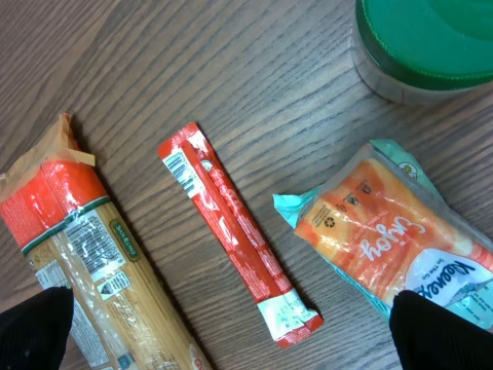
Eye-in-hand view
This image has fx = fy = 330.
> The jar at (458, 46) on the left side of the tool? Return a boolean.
false
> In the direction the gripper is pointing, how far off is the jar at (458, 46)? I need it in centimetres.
4.1
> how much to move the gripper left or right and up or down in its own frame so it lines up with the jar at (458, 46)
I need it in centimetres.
right: 7.1 / up: 6.7
